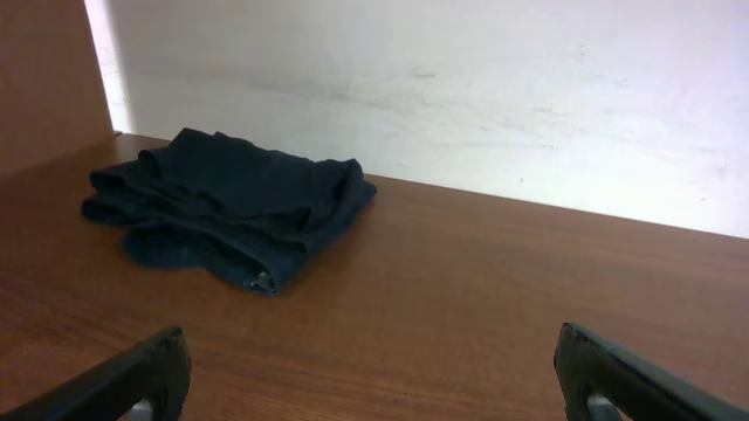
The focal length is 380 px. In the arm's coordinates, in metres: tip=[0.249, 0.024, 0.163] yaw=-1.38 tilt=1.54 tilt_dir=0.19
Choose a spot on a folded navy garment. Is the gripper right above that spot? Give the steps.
Folded navy garment: pixel (228, 205)
Where the gripper would land: below the picture
Error right in the picture ≈ -0.145 m
Error up in the picture ≈ 0.293 m
Picture right, in the arm's axes = (cos(yaw), sin(yaw)) = (cos(-1.38), sin(-1.38)) = (0.190, -0.982)
Picture up, in the arm's axes = (-sin(yaw), cos(yaw)) = (0.982, 0.190)
Move = error right × picture right + error up × picture up = -0.145 × (0.190, -0.982) + 0.293 × (0.982, 0.190) = (0.260, 0.198) m
Target = tip + move = (0.249, 0.024) + (0.260, 0.198) = (0.509, 0.222) m
Distance to move = √(0.260² + 0.198²) = 0.327 m
Lined up (within 0.02 m)? 0.327 ≥ 0.02, so no
